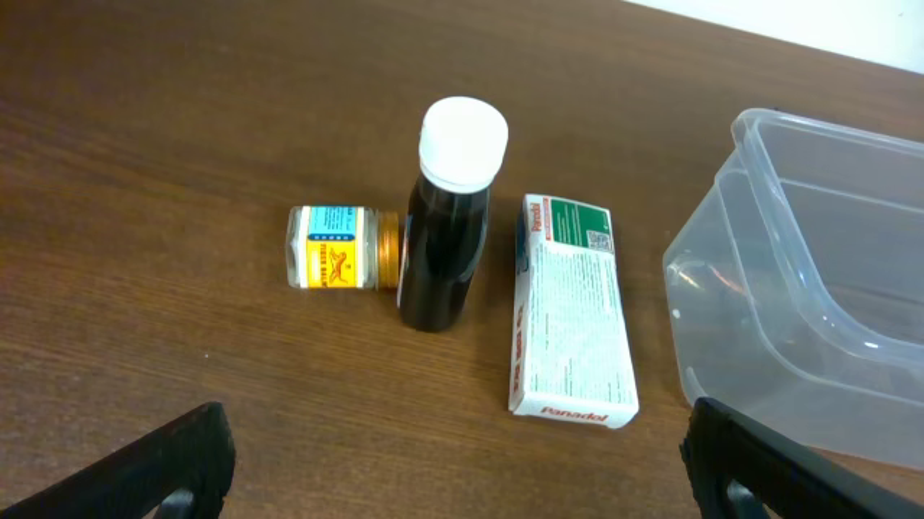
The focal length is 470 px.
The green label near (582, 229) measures three centimetres across.
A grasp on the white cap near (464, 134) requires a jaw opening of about three centimetres.
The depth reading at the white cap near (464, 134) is sixteen centimetres.
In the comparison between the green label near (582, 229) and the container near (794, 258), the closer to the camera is the container.
